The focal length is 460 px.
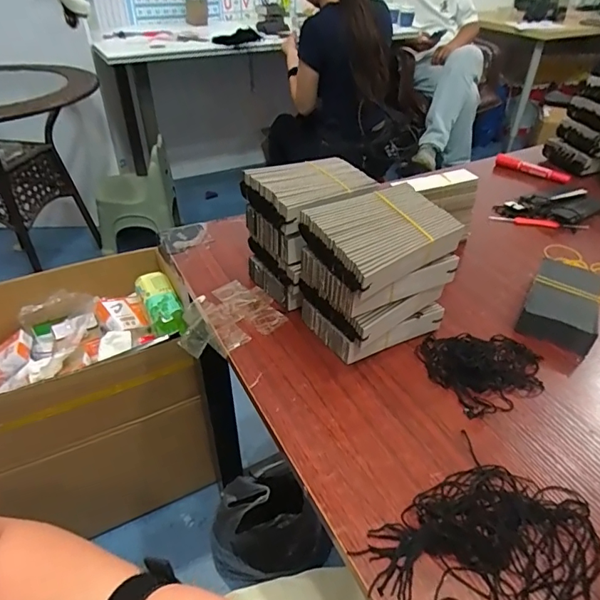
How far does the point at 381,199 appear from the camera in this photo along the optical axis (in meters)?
0.480

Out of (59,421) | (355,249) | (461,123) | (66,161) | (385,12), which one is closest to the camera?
(355,249)

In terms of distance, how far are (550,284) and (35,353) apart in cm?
109.5

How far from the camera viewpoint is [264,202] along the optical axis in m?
0.516

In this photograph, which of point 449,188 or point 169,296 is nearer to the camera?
point 449,188

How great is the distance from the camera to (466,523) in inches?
14.22

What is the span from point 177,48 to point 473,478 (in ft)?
6.228

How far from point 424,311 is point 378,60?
4.413 feet

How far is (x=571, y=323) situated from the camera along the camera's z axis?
513mm

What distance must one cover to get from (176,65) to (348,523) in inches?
75.80

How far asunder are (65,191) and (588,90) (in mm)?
1809

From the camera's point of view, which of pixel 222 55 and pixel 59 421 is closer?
pixel 59 421

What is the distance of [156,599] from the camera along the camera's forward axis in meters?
0.260

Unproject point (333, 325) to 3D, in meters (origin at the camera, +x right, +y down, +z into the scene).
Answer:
(0.036, 0.027, 0.503)

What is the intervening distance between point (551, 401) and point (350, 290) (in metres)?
0.234

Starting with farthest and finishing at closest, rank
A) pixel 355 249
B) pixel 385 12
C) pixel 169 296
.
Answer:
pixel 385 12 → pixel 169 296 → pixel 355 249

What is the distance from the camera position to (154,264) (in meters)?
1.102

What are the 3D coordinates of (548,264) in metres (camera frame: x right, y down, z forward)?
(0.324, -0.046, 0.606)

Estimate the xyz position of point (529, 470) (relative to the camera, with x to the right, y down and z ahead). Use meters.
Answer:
(0.202, 0.150, 0.409)

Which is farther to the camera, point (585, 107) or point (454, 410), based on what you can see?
point (585, 107)

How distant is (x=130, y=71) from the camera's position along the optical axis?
1685 mm

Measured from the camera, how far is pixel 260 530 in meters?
0.917

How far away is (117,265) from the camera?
1082mm
